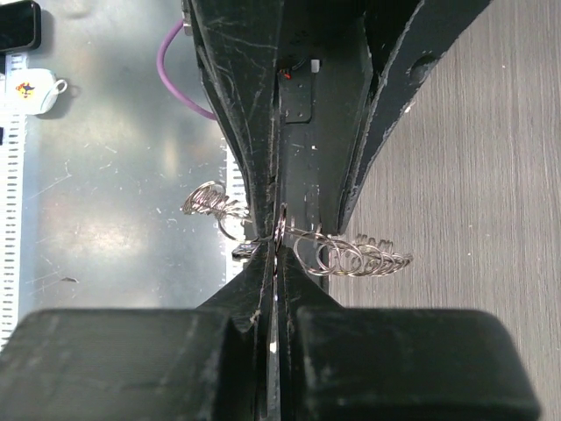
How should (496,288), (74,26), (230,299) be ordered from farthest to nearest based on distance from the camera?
(74,26)
(496,288)
(230,299)

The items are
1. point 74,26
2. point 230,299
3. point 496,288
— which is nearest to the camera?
point 230,299

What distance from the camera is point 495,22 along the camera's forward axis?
426 millimetres

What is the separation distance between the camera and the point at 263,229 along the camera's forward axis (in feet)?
0.45

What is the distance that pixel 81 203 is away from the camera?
1.670ft

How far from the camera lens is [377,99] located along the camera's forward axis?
10.5 centimetres

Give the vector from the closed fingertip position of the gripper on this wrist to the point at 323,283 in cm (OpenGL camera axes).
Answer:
(5.6, -7.8, -29.8)

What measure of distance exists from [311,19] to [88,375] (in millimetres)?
118

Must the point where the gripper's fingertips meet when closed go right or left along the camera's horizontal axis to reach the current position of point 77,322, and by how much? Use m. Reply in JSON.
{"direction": "left", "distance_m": 0.017}

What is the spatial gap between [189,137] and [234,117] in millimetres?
408

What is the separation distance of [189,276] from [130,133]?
0.23m

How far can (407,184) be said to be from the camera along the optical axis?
43.5 cm

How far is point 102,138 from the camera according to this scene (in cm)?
50.7

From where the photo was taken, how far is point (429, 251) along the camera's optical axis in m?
0.43

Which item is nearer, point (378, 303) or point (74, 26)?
point (378, 303)

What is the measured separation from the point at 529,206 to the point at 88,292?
1.985 ft

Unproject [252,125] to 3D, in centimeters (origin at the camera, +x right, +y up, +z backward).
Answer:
(-0.9, 2.6, -10.6)

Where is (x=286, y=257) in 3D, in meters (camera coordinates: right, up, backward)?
(0.002, -0.017, -0.122)

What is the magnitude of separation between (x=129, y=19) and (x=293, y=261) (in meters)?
0.55

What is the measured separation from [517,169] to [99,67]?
1.956 ft

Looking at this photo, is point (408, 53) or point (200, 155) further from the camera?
point (200, 155)

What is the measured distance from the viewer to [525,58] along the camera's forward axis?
0.42 m

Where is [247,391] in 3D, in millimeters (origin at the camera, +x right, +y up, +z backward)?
(-6, -33, -61)

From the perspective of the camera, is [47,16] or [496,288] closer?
[496,288]

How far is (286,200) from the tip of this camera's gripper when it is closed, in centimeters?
31.3

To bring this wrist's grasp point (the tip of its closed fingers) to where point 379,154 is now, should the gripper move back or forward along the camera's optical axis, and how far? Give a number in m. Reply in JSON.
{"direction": "forward", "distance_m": 0.294}

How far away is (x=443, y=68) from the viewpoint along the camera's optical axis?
434mm
